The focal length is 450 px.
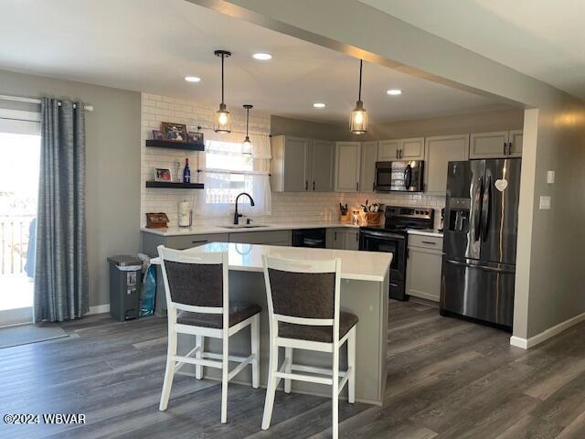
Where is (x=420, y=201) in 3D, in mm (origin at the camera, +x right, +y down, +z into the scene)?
(1743, -244, 6141)

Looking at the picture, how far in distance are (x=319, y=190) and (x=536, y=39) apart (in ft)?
12.6

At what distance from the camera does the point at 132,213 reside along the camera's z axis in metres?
5.00

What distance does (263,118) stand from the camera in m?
6.05

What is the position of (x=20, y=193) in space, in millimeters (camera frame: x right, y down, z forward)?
(-2693, -258, 4449)

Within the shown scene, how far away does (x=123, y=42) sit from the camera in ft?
10.5

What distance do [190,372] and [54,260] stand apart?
2074 mm

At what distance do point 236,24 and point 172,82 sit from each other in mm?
1823

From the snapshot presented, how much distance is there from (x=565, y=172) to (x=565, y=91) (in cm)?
77

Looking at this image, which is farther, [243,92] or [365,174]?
[365,174]

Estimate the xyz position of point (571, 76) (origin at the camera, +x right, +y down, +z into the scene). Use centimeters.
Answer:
(232, -119, 373)

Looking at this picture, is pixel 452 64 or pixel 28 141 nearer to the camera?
pixel 452 64

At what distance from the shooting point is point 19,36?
10.3ft

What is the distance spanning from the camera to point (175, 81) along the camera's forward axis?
438 centimetres

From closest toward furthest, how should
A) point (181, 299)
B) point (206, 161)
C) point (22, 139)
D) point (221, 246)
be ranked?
point (181, 299), point (221, 246), point (22, 139), point (206, 161)

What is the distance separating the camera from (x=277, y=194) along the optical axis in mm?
6359

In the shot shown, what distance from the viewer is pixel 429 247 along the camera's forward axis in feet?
17.5

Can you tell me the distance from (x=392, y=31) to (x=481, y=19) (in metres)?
0.52

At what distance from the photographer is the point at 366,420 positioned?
2.72 metres

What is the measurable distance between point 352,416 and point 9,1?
3150mm

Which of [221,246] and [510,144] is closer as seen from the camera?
[221,246]

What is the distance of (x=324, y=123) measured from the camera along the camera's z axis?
6.74 metres

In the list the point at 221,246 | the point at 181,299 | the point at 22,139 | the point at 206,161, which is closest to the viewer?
the point at 181,299
